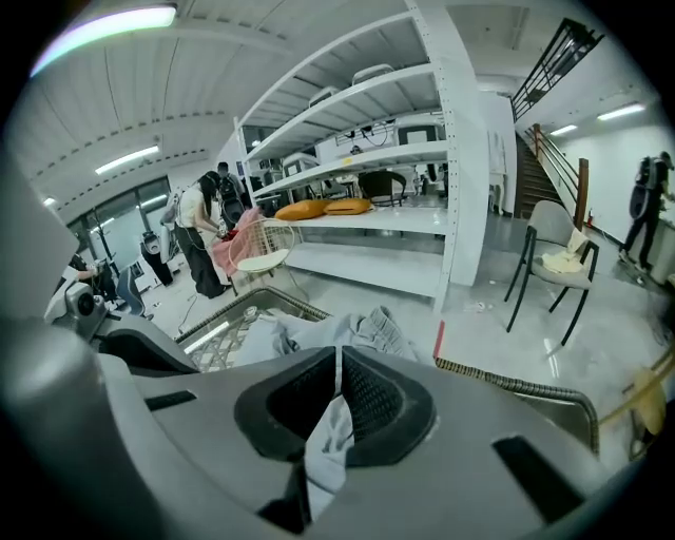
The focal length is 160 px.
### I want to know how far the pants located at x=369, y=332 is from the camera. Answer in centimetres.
Depth: 18.9 cm.

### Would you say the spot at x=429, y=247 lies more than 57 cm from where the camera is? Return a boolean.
true

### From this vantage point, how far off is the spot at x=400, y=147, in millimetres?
Its depth is about 667 mm.

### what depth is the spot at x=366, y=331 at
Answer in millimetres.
192 mm or so.

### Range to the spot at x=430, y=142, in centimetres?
Roughly 57.8 cm.

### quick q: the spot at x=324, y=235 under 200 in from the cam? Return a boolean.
true

